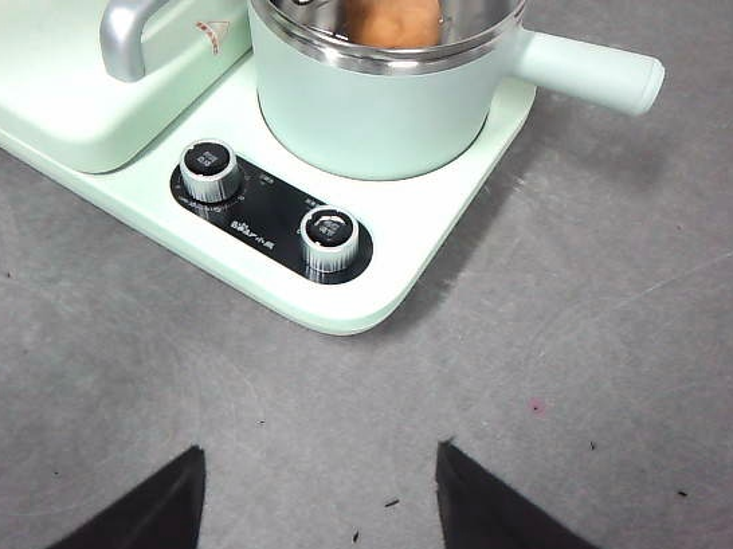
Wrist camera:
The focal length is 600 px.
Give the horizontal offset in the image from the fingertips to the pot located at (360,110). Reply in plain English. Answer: The side-to-side move that centers the gripper on the pot located at (360,110) is 21 mm to the right.
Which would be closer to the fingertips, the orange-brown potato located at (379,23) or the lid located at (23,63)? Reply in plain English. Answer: Out of the orange-brown potato located at (379,23) and the lid located at (23,63), the TCP is closer to the orange-brown potato.
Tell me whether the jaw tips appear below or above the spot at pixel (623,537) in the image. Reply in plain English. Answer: The jaw tips appear above the spot at pixel (623,537) in the image.
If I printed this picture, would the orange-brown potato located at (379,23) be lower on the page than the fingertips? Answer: No.
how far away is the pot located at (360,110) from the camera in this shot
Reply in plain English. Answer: The estimated depth of the pot located at (360,110) from the camera is 324 mm.
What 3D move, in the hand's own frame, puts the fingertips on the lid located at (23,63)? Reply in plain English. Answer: In the end effector's own frame, reaching the lid located at (23,63) takes a move of 177 mm to the left, 83 mm up and 291 mm forward.
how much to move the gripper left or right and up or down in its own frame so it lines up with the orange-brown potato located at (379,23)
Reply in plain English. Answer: In the gripper's frame, pointing the fingers straight at the orange-brown potato located at (379,23) calls for a shift of 32 mm to the right and 103 mm up.
